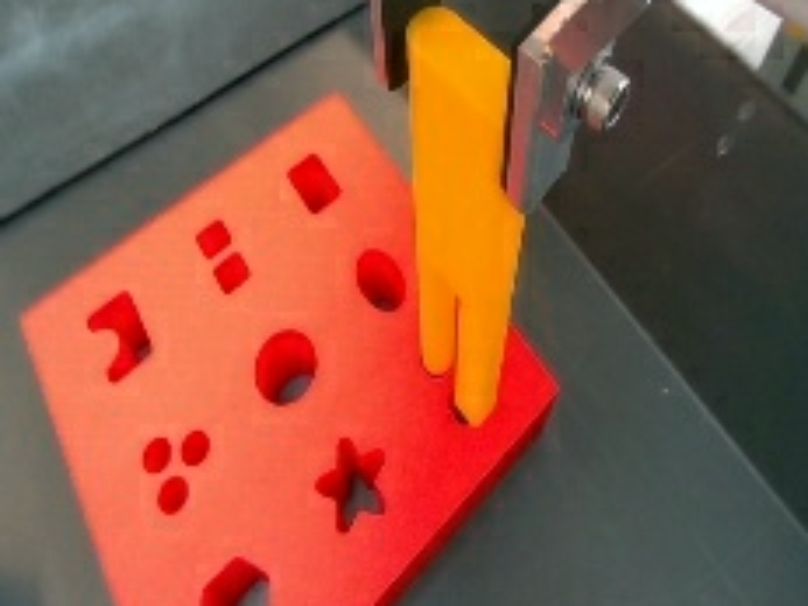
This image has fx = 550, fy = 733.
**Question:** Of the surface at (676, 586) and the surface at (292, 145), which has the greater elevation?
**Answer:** The surface at (292, 145) is higher.

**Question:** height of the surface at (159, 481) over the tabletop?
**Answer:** It's 4.8 centimetres up.

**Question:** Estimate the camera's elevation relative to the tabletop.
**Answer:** The camera is at 34.5 centimetres.

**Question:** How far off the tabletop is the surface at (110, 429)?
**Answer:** Its height is 4.8 centimetres.

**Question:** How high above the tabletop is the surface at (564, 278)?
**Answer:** Its height is 0.0 centimetres.

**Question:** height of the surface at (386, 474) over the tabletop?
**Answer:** It's 4.7 centimetres up.

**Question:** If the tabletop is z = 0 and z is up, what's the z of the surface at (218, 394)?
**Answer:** Its height is 4.7 centimetres.

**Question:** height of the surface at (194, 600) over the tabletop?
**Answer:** It's 4.9 centimetres up.

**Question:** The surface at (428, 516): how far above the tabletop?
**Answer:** Its height is 4.8 centimetres.

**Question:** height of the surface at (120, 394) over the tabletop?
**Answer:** Its height is 4.7 centimetres.

